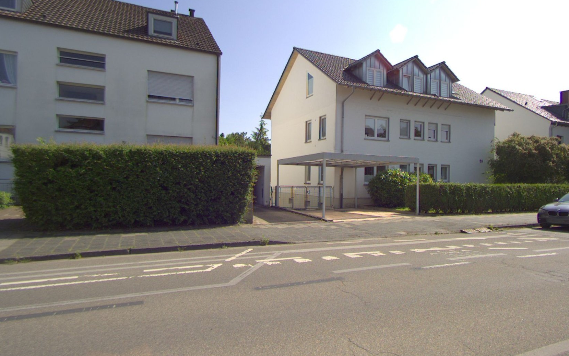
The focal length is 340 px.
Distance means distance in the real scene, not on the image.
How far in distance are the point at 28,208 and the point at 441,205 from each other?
15.7m

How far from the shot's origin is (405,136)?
22.2 meters

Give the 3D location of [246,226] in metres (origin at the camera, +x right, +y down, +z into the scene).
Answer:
(-1.07, 1.33, 9.62)

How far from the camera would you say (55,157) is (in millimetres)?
9228

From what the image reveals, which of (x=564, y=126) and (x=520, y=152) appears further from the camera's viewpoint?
(x=564, y=126)

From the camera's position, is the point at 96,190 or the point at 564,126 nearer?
the point at 96,190

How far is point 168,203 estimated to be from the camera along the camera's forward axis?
10.2 metres

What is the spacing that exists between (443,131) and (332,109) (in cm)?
1014

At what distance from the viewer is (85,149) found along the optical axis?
9.17 m

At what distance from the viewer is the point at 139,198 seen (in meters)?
10.1

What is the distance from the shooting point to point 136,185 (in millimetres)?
9778

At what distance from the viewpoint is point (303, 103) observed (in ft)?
77.7

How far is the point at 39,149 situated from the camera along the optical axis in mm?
8716

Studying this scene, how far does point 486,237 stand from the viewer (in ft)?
30.1

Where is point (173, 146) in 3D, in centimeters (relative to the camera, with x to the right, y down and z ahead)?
(-326, -90, 998)

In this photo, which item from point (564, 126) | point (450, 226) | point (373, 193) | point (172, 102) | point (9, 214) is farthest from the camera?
point (564, 126)

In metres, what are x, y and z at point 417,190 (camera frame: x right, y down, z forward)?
(6.38, 0.58, 16.10)

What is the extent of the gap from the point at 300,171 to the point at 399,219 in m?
11.9

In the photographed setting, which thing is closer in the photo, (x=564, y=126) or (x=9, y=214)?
(x=9, y=214)

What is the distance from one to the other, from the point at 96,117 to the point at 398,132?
712 inches

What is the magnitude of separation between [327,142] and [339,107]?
2119 mm

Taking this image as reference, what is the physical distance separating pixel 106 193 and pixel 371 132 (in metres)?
18.9

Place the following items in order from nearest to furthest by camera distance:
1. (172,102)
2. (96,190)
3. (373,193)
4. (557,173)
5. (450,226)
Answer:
(96,190) → (450,226) → (172,102) → (373,193) → (557,173)
